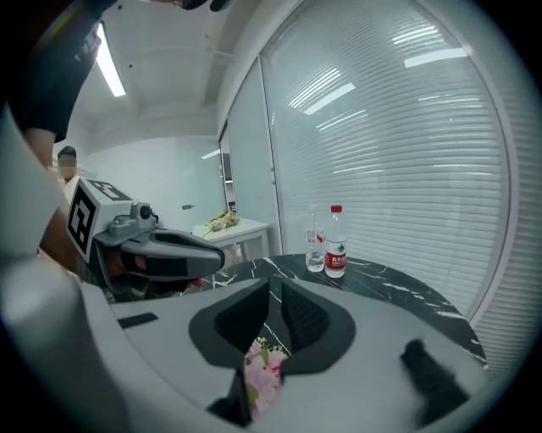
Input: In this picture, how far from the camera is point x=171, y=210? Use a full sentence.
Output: From where the picture was taken, point x=171, y=210 is about 2.13 meters away.
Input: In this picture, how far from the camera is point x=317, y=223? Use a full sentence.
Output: From where the picture was taken, point x=317, y=223 is about 0.41 meters away.
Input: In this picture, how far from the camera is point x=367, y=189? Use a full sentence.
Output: From where the picture was taken, point x=367, y=189 is about 0.42 meters away.
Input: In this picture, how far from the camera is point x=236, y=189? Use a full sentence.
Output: From where the picture was taken, point x=236, y=189 is about 1.75 meters away.
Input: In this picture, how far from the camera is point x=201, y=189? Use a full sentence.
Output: From where the picture was taken, point x=201, y=189 is about 2.41 meters away.
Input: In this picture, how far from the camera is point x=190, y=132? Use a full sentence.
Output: From where the picture was taken, point x=190, y=132 is about 2.22 meters away.
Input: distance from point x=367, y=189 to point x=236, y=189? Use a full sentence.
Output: The real-world distance between point x=367, y=189 and point x=236, y=189 is approximately 1.62 meters.
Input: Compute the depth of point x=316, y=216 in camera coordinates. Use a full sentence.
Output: Looking through the camera, point x=316, y=216 is about 0.41 meters away.
